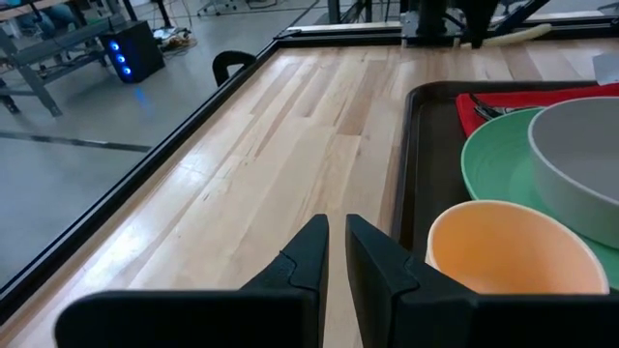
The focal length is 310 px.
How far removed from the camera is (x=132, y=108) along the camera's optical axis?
2741 millimetres

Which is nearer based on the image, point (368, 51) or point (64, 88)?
point (368, 51)

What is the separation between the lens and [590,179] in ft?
1.048

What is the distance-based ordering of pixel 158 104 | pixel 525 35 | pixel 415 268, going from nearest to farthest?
pixel 415 268
pixel 525 35
pixel 158 104

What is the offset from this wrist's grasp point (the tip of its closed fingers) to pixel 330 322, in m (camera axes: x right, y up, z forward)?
(0.005, -0.100, 0.146)

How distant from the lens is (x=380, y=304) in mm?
75

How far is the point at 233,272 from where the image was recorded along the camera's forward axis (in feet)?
1.000

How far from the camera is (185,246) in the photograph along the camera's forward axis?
33.9cm

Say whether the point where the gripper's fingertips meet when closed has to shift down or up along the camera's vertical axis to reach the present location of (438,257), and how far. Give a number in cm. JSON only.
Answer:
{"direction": "down", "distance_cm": 3.4}

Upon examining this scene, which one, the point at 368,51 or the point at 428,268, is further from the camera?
the point at 368,51

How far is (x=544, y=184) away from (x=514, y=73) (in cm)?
35.5

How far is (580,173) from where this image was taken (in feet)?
1.063

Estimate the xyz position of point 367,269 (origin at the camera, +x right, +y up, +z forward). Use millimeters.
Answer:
(15, -25, 84)

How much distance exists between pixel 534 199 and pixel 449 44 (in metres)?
0.485

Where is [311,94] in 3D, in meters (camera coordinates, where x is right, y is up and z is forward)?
(0.001, 0.153, 0.583)

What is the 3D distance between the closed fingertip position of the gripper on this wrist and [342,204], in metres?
0.249

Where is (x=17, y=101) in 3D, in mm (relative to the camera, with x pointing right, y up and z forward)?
(-3065, 780, 3236)

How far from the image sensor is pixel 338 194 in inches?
14.52

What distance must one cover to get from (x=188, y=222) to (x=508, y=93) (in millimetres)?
490

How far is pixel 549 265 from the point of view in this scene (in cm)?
19.6

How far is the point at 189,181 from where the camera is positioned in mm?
425

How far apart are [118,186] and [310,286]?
436mm

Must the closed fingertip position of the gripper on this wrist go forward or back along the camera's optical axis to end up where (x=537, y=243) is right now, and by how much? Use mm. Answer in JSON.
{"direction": "forward", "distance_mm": 91}

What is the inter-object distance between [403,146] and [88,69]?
4.605 meters

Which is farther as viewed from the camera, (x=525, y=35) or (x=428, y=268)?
(x=525, y=35)

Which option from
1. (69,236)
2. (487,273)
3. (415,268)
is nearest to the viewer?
(415,268)

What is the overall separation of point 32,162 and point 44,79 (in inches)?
48.69
